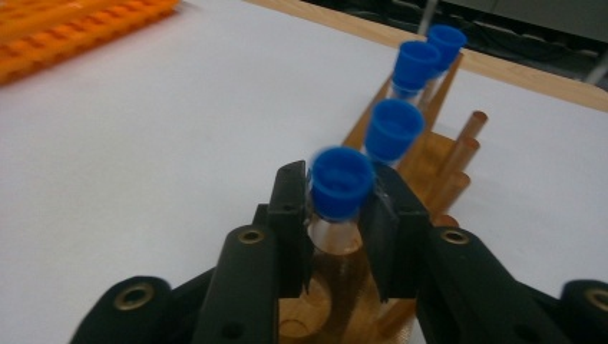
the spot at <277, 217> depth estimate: 7 cm.
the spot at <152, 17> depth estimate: 39 cm.
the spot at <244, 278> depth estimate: 6 cm.
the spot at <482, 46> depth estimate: 166 cm.
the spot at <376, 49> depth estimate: 38 cm.
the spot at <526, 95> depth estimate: 33 cm.
